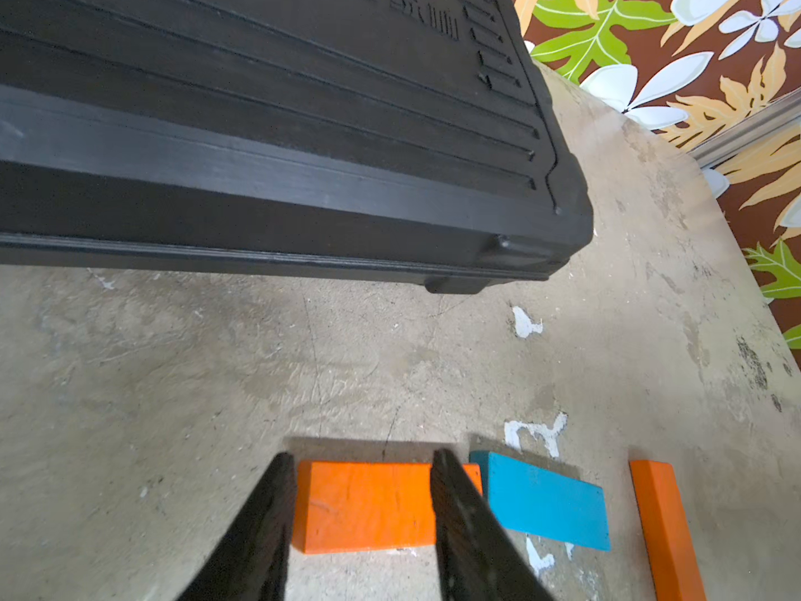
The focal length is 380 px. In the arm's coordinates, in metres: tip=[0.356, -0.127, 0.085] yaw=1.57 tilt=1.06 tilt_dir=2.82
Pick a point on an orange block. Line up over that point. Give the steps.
Orange block: at (363, 506)
Going straight down, the gripper lands at: (279, 477)
Gap right in the image ≈ 0.031 m
Gap up in the image ≈ -0.009 m
Image right, in the arm's axes = (cos(yaw), sin(yaw)) = (cos(1.57), sin(1.57)) = (0.001, 1.000)
Image up, in the arm's axes = (-sin(yaw), cos(yaw)) = (-1.000, 0.001)
Move = gap right · image right + gap up · image up = 0.031 · (0.001, 1.000) + (-0.009) · (-1.000, 0.001) = (0.009, 0.031) m
Goal = tip + move = (0.356, -0.127) + (0.009, 0.031) = (0.365, -0.096) m
Distance to move = √(0.009² + 0.031²) = 0.032 m
Lined up before moving (within 0.02 m)? 0.032 ≥ 0.02, so no
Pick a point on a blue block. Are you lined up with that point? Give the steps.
Blue block: at (553, 506)
Going straight down, the gripper lands at: (279, 477)
Gap right in the image ≈ 0.143 m
Gap up in the image ≈ -0.013 m
Image right, in the arm's axes = (cos(yaw), sin(yaw)) = (cos(1.57), sin(1.57)) = (0.001, 1.000)
Image up, in the arm's axes = (-sin(yaw), cos(yaw)) = (-1.000, 0.001)
Move = gap right · image right + gap up · image up = 0.143 · (0.001, 1.000) + (-0.013) · (-1.000, 0.001) = (0.013, 0.143) m
Goal = tip + move = (0.356, -0.127) + (0.013, 0.143) = (0.369, 0.016) m
Distance to move = √(0.013² + 0.143²) = 0.144 m
Lined up (within 0.02 m)? 0.144 ≥ 0.02, so no
